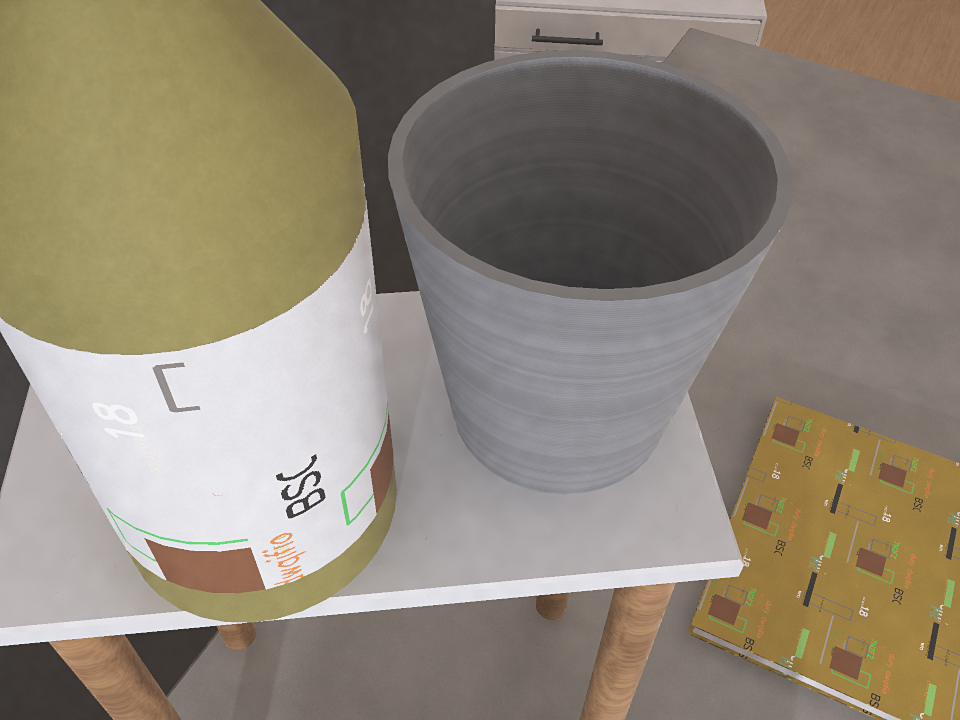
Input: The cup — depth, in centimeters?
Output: 24.2
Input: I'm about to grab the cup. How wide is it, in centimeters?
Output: 7.9
